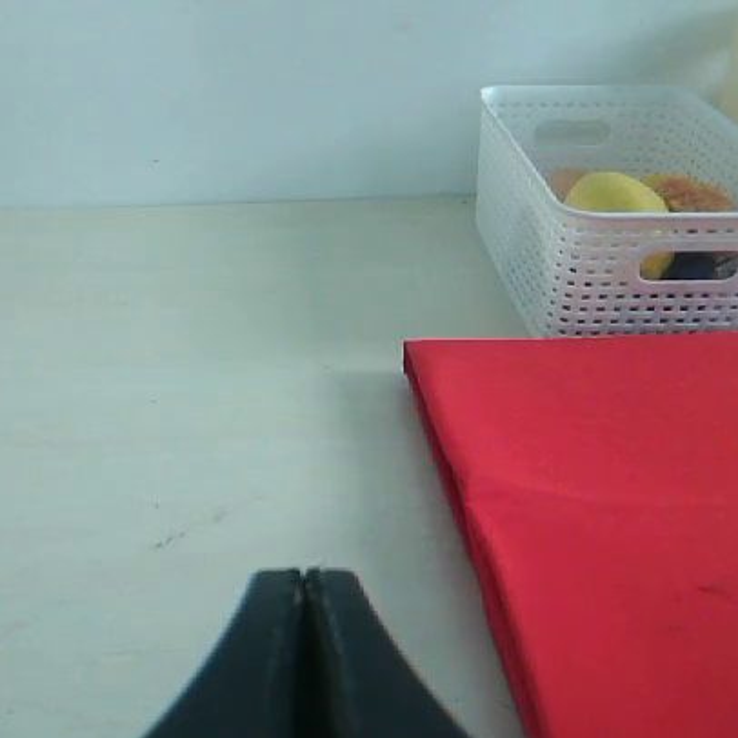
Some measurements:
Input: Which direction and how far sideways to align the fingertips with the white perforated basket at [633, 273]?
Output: right by 16.9 cm
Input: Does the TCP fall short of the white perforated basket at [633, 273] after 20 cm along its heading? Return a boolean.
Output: true
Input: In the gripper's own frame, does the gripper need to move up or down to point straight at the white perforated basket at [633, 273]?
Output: down
